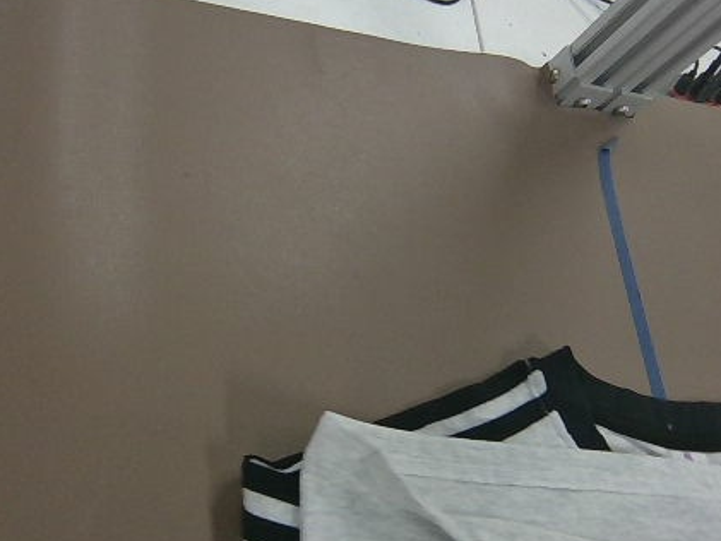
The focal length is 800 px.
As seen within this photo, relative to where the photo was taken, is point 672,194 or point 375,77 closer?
point 375,77

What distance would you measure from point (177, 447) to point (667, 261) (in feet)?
1.111

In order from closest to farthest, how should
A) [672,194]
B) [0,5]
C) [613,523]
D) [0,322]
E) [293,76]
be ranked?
[0,322] < [0,5] < [613,523] < [293,76] < [672,194]

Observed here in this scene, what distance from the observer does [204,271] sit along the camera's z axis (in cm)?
38.6

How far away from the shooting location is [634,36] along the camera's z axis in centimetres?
48.5

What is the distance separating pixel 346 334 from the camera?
40.6 centimetres

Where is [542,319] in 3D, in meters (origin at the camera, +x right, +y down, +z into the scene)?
(0.103, 0.028, 0.464)

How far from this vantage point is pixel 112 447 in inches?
13.16

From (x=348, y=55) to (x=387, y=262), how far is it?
5.39 inches

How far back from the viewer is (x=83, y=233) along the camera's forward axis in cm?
36.7

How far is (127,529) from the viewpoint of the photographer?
0.324 m

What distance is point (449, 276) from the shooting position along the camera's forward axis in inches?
17.63

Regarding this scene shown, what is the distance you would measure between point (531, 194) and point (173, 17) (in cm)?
23.7

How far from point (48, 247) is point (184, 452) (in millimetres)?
113

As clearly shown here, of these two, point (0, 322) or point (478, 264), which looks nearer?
point (0, 322)

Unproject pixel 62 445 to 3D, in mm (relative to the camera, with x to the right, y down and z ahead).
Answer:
(-125, 74, 326)

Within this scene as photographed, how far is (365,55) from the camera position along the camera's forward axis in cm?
48.8

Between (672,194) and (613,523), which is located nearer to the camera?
(613,523)

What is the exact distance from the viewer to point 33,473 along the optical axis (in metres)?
0.317

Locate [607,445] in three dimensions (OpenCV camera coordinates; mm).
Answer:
(132, 95, 443)

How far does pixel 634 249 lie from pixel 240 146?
259mm

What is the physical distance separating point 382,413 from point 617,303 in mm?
178

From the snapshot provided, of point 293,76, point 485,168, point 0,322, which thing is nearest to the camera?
point 0,322
